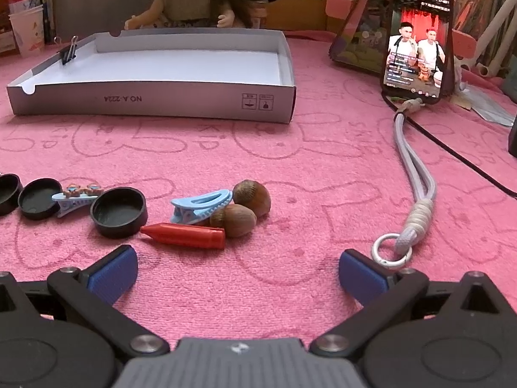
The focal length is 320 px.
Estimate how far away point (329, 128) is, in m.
0.272
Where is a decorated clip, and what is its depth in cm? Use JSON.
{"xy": [77, 195], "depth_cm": 17.5}
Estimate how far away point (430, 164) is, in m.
0.233
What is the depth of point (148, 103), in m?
0.268
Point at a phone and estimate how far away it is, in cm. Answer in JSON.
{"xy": [417, 55], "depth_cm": 31.3}
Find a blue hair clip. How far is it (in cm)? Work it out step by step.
Location: (201, 206)
Opposite edges: (173, 214), (229, 202)
Size in pixels = sqrt((229 - 173)^2 + (214 - 202)^2) = 57 px
Real size: about 3.2 cm
Depth = focal length * real size / size in pixels = 320 * 3.2 / 57 = 18.0 cm
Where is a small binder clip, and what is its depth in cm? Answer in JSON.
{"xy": [69, 50], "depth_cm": 37.2}
